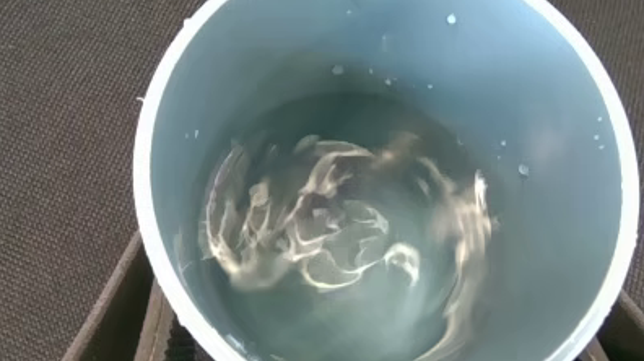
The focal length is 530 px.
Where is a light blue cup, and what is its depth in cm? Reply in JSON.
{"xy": [495, 56], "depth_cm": 9.8}
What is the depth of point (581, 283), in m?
0.084
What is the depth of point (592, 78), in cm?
8.3
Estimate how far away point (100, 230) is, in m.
0.161
